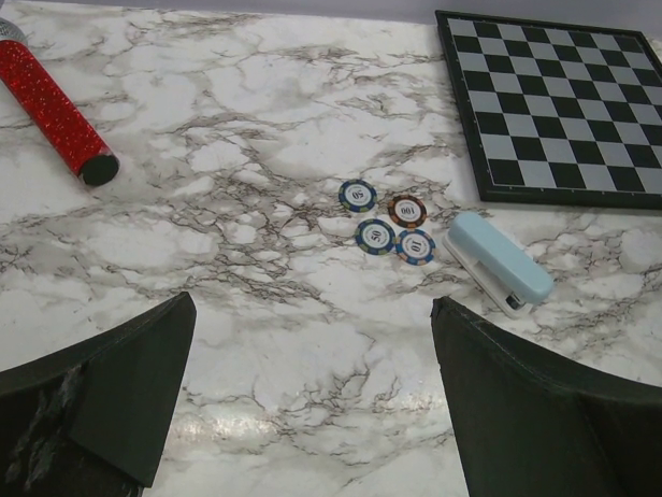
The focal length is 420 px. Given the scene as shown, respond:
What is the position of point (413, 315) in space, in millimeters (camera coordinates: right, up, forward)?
(74, -60, 376)

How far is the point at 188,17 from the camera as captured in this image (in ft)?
1.786

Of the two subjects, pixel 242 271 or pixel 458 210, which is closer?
pixel 242 271

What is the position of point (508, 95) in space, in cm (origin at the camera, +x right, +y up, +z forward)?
(21.6, 18.6, 51.0)

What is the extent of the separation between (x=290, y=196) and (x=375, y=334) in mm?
160

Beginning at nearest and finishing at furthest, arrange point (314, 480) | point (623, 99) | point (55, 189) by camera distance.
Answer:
point (314, 480) → point (55, 189) → point (623, 99)

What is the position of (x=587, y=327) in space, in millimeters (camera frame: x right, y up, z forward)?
(241, -74, 391)

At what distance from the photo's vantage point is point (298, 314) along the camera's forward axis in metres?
0.364

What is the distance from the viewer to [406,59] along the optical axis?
55.4 cm

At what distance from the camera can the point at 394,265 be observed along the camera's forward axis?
15.72 inches

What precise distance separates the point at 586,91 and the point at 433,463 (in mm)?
488

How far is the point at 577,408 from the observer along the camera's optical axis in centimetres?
6.2

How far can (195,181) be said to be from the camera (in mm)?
419

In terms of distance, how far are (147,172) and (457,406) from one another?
388 mm

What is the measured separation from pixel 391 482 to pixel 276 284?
182mm

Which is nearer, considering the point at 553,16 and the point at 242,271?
the point at 242,271

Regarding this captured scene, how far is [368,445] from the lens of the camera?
0.319 metres

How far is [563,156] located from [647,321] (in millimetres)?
191

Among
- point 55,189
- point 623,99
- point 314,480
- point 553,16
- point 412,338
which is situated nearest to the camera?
point 314,480

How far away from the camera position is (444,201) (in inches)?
17.49

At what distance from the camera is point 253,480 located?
0.299m

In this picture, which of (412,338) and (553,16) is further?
(553,16)

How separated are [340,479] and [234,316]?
0.496 feet
